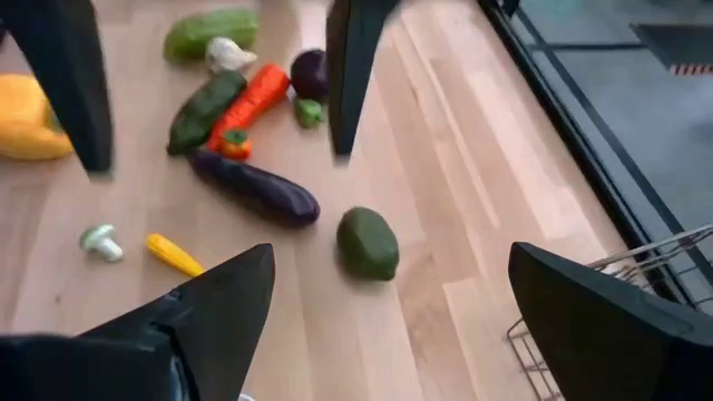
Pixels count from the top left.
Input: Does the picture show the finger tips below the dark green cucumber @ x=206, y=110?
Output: Yes.
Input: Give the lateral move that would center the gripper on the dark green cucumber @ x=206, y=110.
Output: 17.9 centimetres to the left.
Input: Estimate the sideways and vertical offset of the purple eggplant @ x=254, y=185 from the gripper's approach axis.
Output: Shift 11.0 centimetres to the left and 5.6 centimetres down.
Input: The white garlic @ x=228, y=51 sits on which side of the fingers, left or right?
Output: Left, I think.
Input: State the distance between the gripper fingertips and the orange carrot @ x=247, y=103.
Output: I estimate 36.8 centimetres.
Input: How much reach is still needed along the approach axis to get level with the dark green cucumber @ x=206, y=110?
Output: 32.4 centimetres more.
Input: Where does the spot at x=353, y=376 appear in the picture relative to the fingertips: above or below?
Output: In the picture, the spot at x=353, y=376 is below the fingertips.
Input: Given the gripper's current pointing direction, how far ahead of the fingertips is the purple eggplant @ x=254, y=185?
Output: 24.6 centimetres more.
